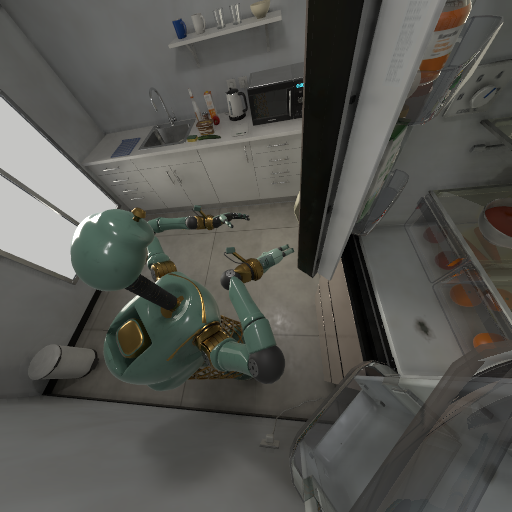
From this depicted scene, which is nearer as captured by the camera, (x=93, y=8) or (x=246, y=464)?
(x=246, y=464)

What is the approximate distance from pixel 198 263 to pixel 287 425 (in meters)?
1.660

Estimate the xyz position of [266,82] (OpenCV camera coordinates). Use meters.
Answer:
(0.087, -1.440, 1.562)

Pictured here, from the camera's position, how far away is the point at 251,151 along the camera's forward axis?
188.1cm

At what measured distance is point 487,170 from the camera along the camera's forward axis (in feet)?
1.834

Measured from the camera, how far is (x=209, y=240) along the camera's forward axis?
2.358m

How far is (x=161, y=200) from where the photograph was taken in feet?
8.122

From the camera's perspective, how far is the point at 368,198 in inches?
16.94

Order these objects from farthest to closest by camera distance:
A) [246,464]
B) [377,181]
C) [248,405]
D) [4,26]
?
[4,26]
[248,405]
[246,464]
[377,181]

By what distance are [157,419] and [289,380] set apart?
92.0 cm

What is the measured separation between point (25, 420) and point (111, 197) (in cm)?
221.7

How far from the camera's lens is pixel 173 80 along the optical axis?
1.876 metres

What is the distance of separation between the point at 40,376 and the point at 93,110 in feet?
8.775

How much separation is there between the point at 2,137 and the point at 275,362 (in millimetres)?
2611

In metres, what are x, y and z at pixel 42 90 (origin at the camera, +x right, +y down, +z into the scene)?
(-2.002, -1.552, 1.765)

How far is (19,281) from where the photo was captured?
1557mm

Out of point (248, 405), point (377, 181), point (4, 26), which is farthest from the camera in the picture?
point (4, 26)

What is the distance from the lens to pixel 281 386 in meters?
1.459

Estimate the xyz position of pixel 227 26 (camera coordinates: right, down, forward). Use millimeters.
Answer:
(-224, -1805, 1480)

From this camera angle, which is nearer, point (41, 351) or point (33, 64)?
point (41, 351)

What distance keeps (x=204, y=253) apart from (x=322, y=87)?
2129 mm

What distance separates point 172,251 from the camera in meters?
2.367

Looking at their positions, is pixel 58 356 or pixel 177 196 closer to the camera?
pixel 58 356
